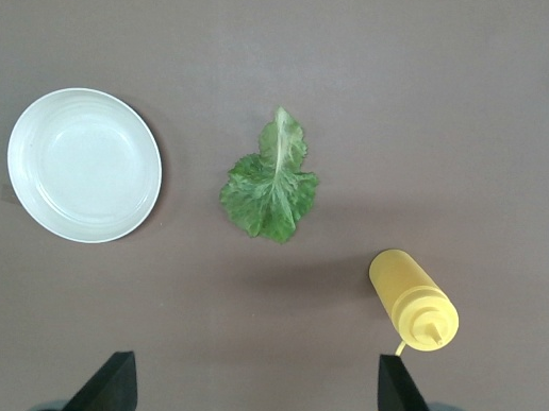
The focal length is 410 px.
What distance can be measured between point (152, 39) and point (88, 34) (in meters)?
0.081

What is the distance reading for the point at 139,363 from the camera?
608mm

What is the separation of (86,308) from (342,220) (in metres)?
0.386

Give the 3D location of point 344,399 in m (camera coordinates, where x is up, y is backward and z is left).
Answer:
(-0.292, -0.605, -0.105)

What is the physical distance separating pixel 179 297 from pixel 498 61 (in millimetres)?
529

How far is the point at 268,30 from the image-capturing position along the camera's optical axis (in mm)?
519

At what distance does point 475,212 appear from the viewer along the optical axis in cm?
54.7

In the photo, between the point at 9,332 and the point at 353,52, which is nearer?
the point at 353,52

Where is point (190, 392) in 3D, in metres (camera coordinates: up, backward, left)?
(-0.281, -0.613, 0.125)

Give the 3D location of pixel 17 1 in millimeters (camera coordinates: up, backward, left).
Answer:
(255, -528, 320)

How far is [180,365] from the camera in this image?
0.606 meters

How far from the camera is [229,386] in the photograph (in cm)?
60.9

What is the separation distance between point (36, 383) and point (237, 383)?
30.4 cm

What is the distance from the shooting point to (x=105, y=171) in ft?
1.819

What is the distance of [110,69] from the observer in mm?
537

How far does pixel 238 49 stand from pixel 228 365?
442 mm

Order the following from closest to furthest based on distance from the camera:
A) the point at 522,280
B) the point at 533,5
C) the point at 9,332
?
1. the point at 533,5
2. the point at 522,280
3. the point at 9,332

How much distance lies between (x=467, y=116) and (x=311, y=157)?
0.687 feet

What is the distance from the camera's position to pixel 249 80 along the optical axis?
0.531 m

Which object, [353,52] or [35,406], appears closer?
[353,52]

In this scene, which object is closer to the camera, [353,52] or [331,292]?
[353,52]

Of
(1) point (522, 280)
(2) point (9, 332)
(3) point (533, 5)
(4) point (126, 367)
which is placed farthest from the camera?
(2) point (9, 332)

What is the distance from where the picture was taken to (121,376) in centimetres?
13.6
